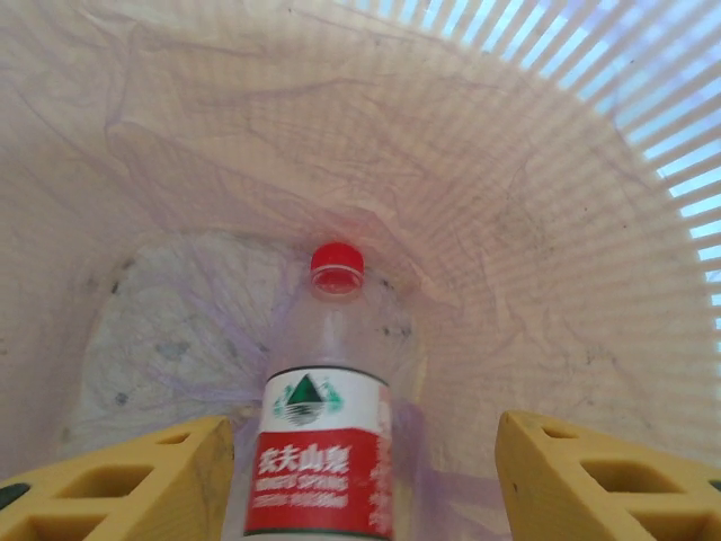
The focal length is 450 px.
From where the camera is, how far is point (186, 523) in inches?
2.83

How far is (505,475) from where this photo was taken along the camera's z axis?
8.9 centimetres

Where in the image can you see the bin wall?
(518, 225)

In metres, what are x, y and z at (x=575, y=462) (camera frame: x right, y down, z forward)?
(0.034, 0.030, 0.068)

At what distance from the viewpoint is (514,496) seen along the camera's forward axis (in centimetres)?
8.4

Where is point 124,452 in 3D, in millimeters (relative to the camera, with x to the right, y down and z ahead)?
(-39, 31, 74)

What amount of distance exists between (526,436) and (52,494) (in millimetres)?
75

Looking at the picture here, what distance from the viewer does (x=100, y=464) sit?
72 mm

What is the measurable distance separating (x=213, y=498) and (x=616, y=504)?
6.8 cm

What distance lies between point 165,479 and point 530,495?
0.199 ft

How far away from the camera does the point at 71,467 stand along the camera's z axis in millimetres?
70

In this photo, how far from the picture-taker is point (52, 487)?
0.211ft

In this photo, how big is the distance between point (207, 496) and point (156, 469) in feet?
0.053

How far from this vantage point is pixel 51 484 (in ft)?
0.213

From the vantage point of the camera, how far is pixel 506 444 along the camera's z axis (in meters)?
0.088
